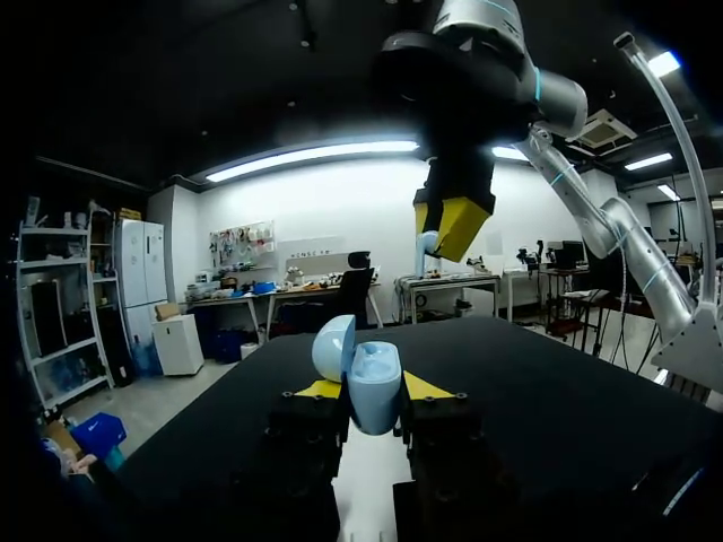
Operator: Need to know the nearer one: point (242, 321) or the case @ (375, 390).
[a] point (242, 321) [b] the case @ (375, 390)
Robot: [b]
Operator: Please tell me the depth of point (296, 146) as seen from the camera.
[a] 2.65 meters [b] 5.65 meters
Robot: [a]
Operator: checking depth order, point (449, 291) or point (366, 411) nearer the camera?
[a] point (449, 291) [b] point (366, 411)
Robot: [b]
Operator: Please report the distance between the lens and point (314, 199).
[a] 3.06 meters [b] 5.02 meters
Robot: [a]
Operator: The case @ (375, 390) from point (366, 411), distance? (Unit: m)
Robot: 0.01 meters
